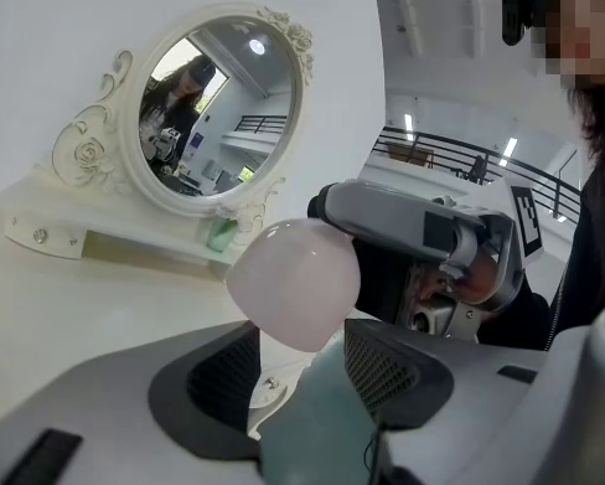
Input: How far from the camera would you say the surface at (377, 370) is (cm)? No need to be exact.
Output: About 8 cm.
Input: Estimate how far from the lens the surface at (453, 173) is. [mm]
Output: About 2592 mm.
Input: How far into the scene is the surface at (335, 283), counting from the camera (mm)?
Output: About 107 mm.
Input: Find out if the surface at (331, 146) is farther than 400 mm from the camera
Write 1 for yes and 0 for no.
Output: 1
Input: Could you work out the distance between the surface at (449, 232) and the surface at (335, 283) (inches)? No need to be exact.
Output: About 3 in.
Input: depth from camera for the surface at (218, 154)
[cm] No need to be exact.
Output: About 50 cm.
